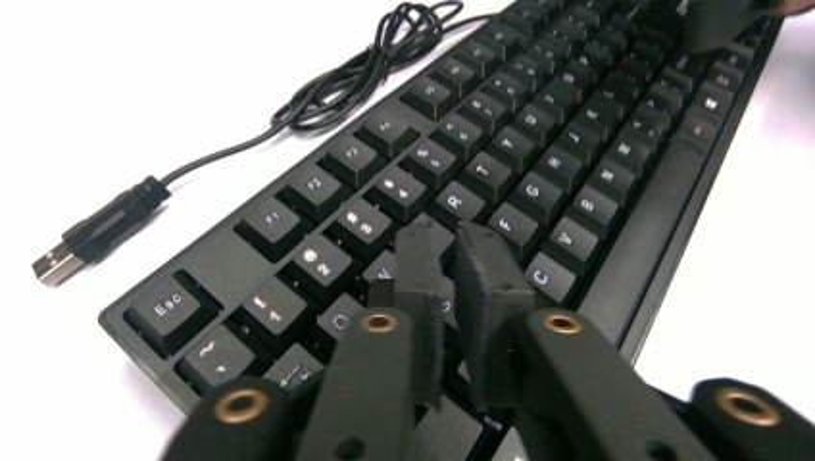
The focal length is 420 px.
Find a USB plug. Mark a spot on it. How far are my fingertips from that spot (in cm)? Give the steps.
Where the fingertips would meet: at (445, 254), depth ≈ 11.2 cm
USB plug: at (106, 229), depth ≈ 13.7 cm
Forward = object depth - fingertip depth = 13.7 - 11.2 = 2.5 cm
Right of the fingertips ≈ -11.0 cm
Down from the fingertips ≈ -0.7 cm
Straight-line distance = √(forward² + right² + down²) = √(2.5² + (-11.0)² + (-0.7)²) = 11.3 cm
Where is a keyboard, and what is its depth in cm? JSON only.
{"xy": [552, 137], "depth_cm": 17.3}
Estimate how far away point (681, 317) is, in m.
0.148
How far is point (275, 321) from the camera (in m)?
0.114
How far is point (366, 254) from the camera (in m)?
0.131
